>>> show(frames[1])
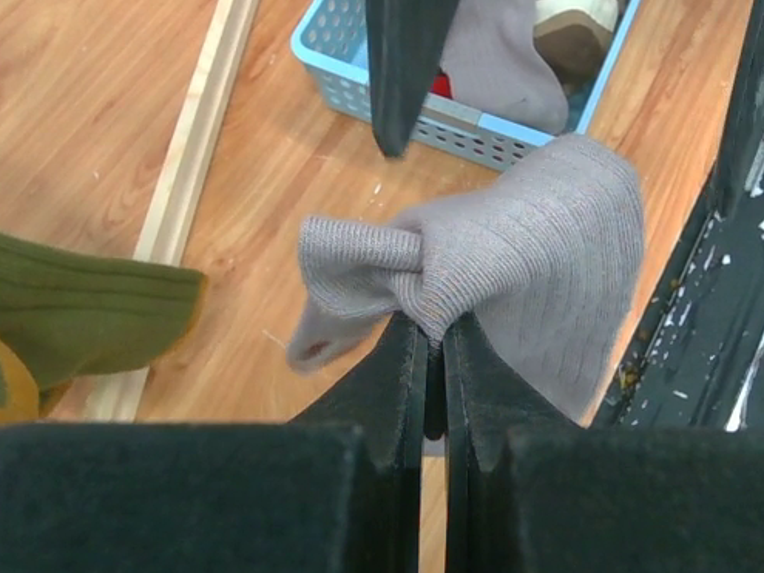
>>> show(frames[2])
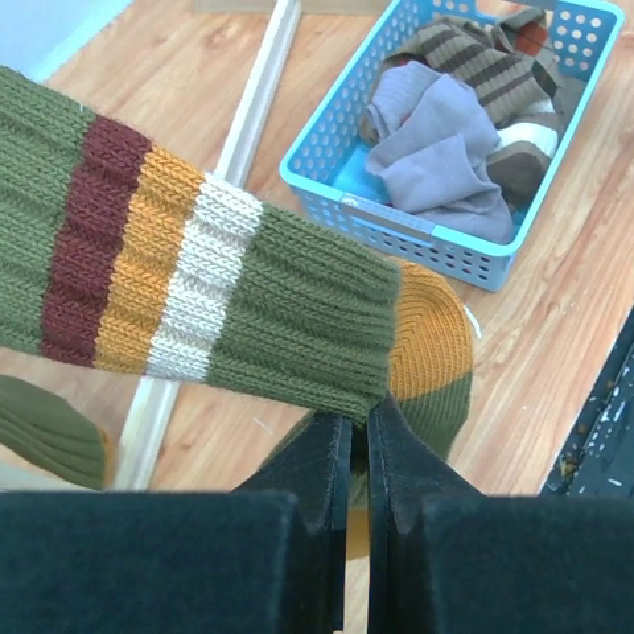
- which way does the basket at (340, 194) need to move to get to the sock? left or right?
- Left.
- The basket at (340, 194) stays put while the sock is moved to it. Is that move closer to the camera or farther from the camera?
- Farther.
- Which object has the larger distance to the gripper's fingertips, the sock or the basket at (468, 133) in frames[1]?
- The basket.
